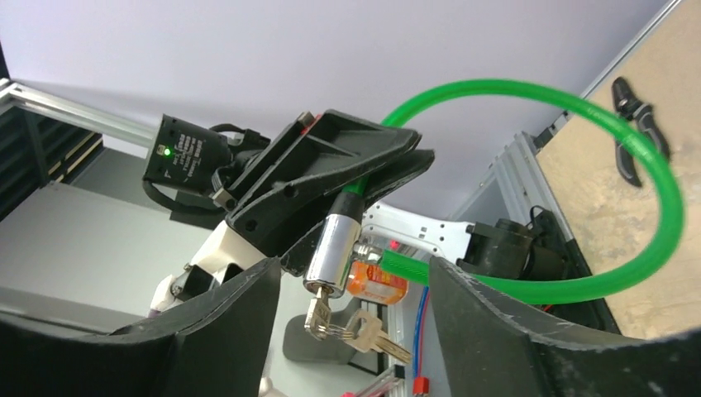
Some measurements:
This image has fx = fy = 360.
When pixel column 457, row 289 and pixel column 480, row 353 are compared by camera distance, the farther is pixel column 457, row 289.
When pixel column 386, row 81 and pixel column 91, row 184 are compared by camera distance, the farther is pixel column 91, row 184.
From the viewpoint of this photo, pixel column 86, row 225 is 2.86 m away.
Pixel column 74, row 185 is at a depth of 3.04 m.
